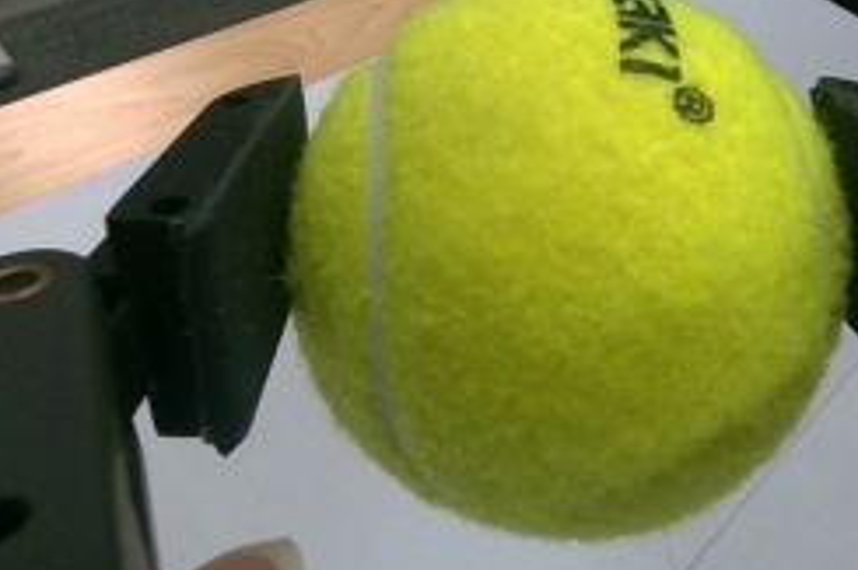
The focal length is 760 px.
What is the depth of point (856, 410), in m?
0.325
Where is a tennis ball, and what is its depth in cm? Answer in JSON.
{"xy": [565, 278], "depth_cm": 7.5}
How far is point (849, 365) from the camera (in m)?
0.341
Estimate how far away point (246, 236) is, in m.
0.086
